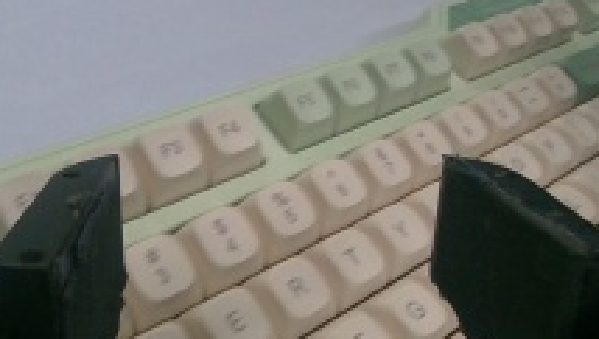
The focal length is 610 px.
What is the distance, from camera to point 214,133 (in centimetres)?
16.0

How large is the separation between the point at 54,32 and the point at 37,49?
0.038 feet

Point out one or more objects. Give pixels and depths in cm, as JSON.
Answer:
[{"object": "letter keys", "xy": [298, 320], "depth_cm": 14.0}]

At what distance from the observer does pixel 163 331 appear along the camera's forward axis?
126 millimetres

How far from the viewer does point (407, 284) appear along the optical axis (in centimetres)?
15.8

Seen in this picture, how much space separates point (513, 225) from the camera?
8.5 centimetres

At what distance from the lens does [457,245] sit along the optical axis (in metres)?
0.099

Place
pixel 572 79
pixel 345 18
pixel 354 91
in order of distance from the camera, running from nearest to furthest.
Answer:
pixel 354 91, pixel 572 79, pixel 345 18

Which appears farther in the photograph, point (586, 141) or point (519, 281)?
point (586, 141)

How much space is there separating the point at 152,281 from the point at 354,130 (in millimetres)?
86

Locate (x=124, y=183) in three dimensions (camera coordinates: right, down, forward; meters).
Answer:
(-0.042, 0.003, 0.141)

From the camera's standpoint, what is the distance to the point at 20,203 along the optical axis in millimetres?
125

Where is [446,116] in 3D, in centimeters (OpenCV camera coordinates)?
(4.5, -1.7, 20.0)

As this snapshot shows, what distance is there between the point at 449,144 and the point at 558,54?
94mm

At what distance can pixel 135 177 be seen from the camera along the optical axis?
0.470 feet

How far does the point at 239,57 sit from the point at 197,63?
1.9cm

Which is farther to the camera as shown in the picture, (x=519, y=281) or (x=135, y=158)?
(x=135, y=158)

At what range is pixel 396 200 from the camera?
0.179m
